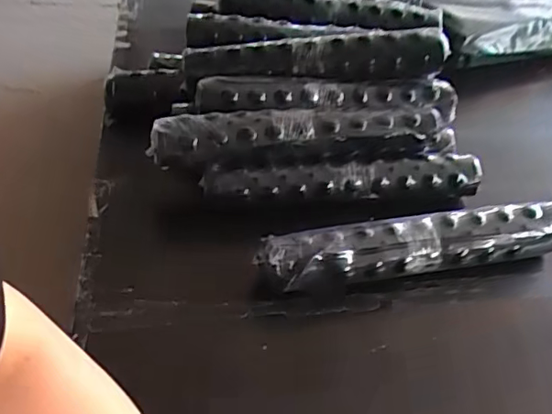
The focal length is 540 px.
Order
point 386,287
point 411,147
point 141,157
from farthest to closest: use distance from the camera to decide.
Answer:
point 141,157 → point 411,147 → point 386,287

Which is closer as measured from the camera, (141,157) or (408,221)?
(408,221)

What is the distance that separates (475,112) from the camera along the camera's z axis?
97.6 cm

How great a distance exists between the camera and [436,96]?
2.687 ft

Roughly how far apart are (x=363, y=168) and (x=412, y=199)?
89 mm

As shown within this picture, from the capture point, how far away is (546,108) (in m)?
0.99

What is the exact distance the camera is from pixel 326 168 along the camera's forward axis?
76.8 cm

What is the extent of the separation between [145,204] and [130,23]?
575mm

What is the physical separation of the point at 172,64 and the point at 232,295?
0.51 metres

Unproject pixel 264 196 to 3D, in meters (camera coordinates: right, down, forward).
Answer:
(-0.017, -0.015, 0.785)

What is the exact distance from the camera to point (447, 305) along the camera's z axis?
0.68m

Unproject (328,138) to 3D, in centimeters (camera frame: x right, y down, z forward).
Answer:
(7.4, -9.6, 75.7)

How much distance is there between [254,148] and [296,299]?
0.22 m

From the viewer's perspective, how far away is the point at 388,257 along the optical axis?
671 millimetres

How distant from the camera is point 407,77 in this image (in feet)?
2.67

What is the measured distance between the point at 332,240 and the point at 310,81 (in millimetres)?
269

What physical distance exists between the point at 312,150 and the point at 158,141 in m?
0.22

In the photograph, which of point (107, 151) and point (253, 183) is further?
point (107, 151)

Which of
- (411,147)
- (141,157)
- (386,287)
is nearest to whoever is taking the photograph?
(386,287)

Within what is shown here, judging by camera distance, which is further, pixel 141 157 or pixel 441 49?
pixel 141 157

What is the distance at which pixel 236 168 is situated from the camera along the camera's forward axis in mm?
755

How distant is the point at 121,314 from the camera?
66.8 centimetres

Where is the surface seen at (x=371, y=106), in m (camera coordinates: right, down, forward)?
(0.143, -0.150, 0.802)
